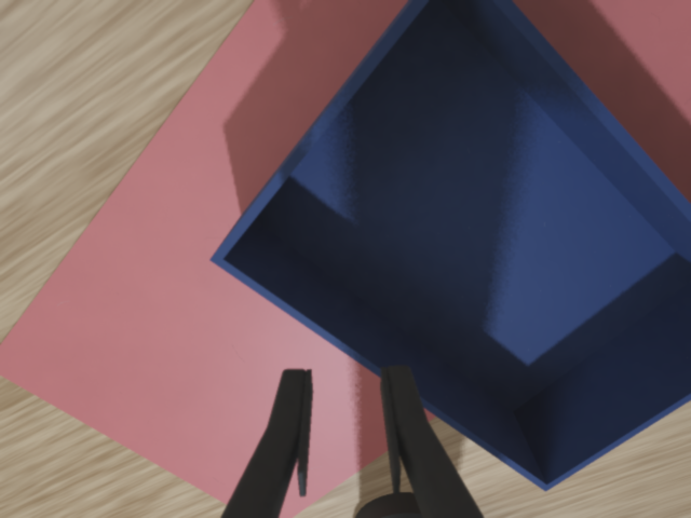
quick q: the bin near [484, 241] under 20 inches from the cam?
yes
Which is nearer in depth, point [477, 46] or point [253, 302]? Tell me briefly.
Point [477, 46] is closer to the camera.
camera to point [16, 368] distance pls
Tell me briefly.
The depth is 12.0 inches.
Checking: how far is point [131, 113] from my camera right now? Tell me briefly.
I'd estimate 9.1 inches.
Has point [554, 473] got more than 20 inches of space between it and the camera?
no
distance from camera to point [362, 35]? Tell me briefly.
It's 8.3 inches away.
